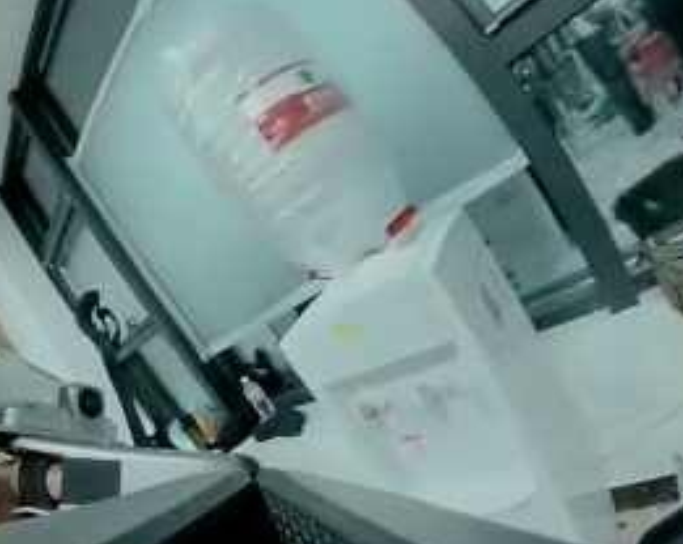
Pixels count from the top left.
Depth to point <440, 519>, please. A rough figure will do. Roughly 8 cm.
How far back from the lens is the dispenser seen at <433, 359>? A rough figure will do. Roughly 54 cm.
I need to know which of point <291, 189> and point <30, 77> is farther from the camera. Point <30, 77>.
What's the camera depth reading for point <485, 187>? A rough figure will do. Roughly 102 cm.
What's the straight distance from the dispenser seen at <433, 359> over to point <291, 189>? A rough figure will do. Roughly 31 cm.
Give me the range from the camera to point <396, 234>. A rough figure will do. Roughly 59 cm.
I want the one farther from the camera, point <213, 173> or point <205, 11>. Point <205, 11>.
